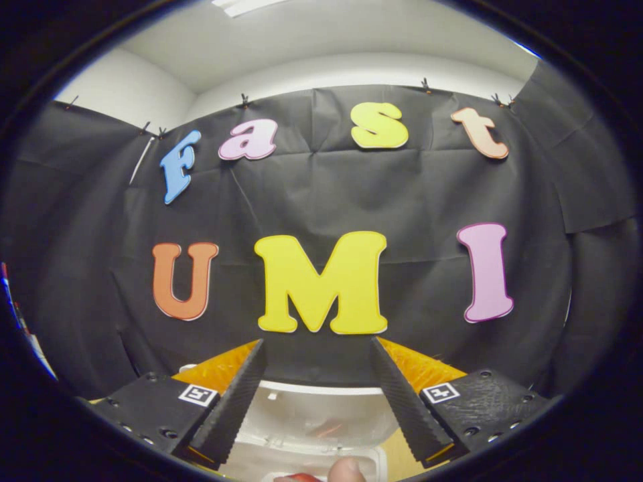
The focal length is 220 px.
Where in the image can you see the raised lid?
[316,408]

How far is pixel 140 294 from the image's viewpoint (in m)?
0.588

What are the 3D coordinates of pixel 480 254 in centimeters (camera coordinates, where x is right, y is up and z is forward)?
(42.7, -3.5, 45.3)

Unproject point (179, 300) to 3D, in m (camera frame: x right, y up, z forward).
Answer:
(-0.483, -0.225, 0.582)

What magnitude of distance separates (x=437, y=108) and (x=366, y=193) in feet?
1.739

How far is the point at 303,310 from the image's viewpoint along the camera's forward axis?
53.4 centimetres

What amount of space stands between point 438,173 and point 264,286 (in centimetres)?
64.0

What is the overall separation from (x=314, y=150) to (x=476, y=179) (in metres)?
0.532

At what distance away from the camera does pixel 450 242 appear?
1.628 ft

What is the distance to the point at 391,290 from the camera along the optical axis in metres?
0.504

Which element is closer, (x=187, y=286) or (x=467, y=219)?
(x=467, y=219)

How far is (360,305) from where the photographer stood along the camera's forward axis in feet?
1.676

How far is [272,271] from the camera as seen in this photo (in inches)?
22.37

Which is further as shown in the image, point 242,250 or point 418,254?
point 242,250

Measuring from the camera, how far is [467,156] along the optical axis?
51.7cm

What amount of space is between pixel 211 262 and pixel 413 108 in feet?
3.086

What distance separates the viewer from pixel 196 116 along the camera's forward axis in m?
1.210

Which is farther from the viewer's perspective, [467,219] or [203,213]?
[203,213]
